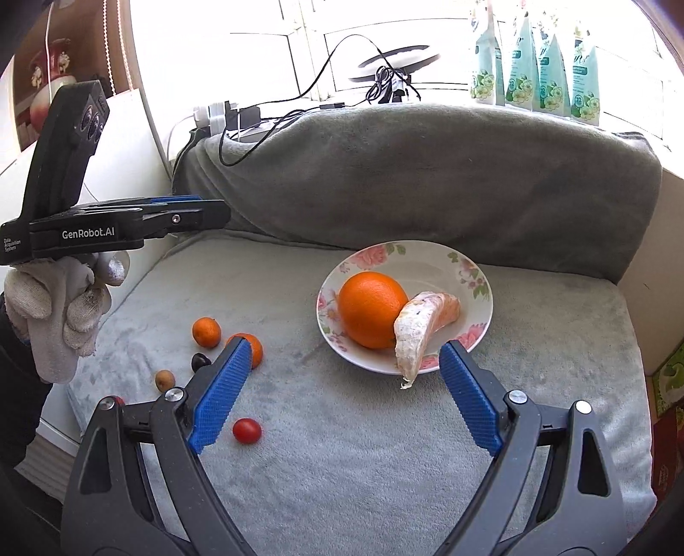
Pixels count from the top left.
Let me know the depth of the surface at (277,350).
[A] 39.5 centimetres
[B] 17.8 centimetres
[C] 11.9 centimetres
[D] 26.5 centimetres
D
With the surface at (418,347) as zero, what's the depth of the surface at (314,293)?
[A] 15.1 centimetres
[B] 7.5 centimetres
A
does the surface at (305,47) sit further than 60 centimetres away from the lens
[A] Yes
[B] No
A
